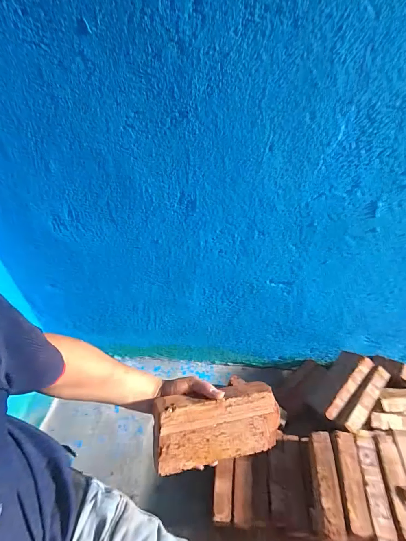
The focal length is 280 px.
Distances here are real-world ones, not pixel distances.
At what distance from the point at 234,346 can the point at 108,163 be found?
750 mm

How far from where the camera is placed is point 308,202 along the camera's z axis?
64.8cm

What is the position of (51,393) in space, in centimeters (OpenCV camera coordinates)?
(-24.0, 19.5, 44.7)

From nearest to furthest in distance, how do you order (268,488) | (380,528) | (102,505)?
1. (102,505)
2. (380,528)
3. (268,488)

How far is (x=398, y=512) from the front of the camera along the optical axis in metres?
0.643

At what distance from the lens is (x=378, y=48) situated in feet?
1.533

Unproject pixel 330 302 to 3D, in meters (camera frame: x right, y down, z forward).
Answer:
(0.388, 0.097, 0.856)

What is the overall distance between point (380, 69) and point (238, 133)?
10.09 inches

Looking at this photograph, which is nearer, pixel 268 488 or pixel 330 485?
pixel 330 485

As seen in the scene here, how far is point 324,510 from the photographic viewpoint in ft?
2.134

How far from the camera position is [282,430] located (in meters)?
0.896

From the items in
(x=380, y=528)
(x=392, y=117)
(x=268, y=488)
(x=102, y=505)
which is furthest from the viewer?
(x=268, y=488)

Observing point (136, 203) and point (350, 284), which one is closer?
point (136, 203)

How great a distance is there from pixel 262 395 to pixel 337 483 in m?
0.422

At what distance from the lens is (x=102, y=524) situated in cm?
38.1

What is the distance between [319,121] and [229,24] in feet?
0.742

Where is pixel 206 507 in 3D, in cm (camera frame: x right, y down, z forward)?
(1.0, 68.3, 81.4)

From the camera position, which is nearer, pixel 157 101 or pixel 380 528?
pixel 157 101

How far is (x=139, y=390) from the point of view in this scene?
0.488 m

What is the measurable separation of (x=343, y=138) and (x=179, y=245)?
17.40 inches

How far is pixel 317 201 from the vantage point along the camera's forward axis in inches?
25.32

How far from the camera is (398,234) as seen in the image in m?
0.680

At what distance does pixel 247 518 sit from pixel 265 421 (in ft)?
1.429
